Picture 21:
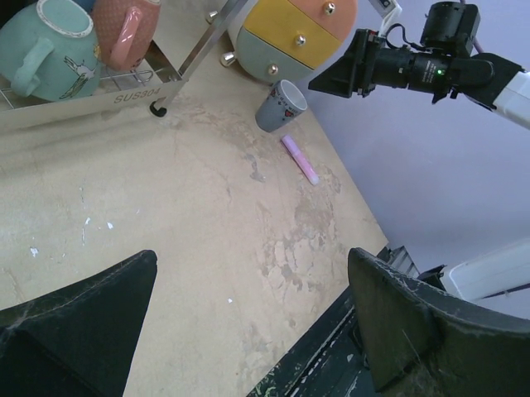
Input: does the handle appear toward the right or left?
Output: left
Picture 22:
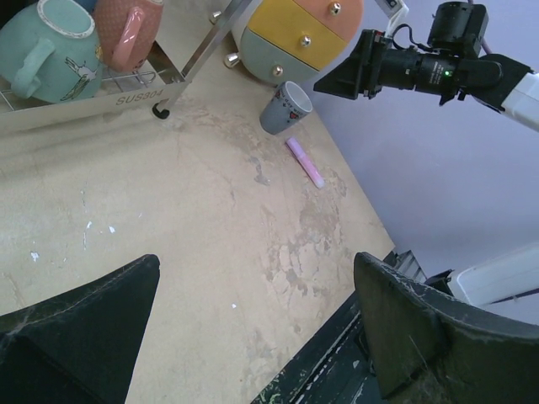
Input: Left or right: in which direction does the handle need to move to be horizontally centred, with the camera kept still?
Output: right
